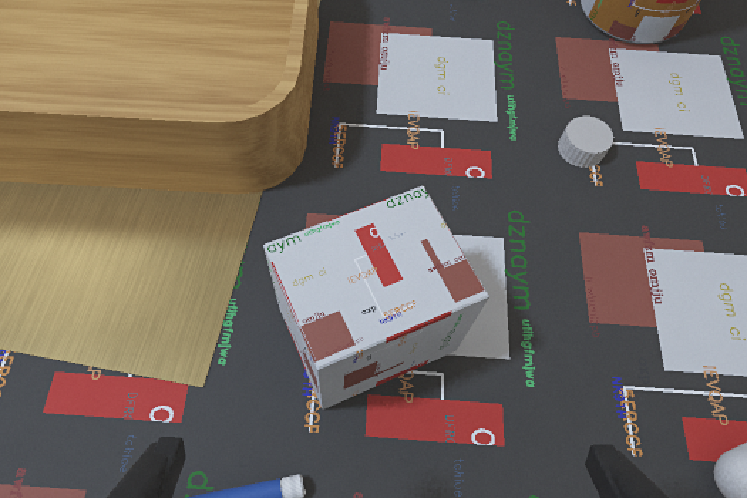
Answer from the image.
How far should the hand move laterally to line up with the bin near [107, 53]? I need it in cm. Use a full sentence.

The off-center distance of the bin near [107, 53] from the gripper centerline is 16.8 cm left.

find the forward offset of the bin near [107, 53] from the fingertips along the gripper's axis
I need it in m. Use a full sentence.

Depth-wise, along the approach, the bin near [107, 53] lies in front of the fingers by 0.291 m.

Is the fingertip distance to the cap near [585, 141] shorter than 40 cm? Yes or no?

Yes.

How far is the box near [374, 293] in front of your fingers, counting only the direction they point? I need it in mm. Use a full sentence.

The approach-axis offset between the TCP and the box near [374, 293] is 94 mm.

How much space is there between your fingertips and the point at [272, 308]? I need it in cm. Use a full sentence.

The gap between the jaw tips and the point at [272, 308] is about 17.0 cm.

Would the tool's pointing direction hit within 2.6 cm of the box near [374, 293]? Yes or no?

Yes.

